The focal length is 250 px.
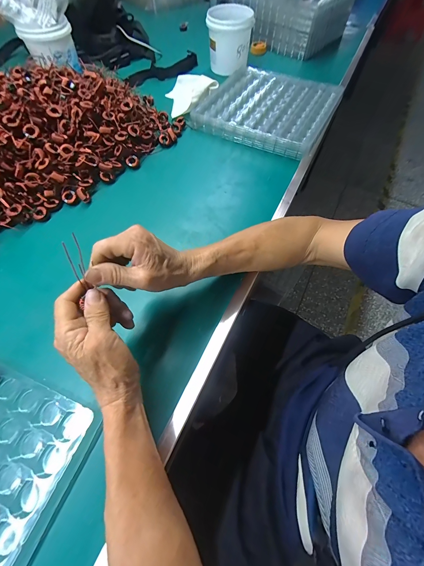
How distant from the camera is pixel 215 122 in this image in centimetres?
55.3

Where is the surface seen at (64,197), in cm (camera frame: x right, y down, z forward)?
(-28.0, -16.4, 46.9)

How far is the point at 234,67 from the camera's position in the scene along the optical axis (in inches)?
27.90

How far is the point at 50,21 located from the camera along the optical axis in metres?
0.58

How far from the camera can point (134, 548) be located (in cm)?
20.9

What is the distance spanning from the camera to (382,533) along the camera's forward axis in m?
0.18

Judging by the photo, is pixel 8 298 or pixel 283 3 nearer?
pixel 8 298

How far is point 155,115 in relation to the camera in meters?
0.58

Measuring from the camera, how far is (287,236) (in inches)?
14.35

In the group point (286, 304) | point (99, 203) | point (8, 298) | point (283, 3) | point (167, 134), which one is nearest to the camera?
point (8, 298)

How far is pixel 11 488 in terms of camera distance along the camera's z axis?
10.91 inches

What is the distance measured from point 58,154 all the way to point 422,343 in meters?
0.59

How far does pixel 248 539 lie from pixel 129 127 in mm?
729

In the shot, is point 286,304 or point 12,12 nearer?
point 12,12

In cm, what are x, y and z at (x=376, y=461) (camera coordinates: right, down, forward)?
(12.5, 13.5, 19.4)

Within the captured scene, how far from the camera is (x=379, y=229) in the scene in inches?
10.96

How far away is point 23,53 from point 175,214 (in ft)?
2.69

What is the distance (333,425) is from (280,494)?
0.496 ft

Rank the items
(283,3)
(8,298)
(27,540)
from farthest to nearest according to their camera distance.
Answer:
(283,3)
(8,298)
(27,540)

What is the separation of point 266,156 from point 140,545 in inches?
24.44

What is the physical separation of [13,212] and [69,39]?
0.55 meters

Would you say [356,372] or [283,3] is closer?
[356,372]

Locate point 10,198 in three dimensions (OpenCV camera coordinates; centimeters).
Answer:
(-35.7, -15.1, 43.7)
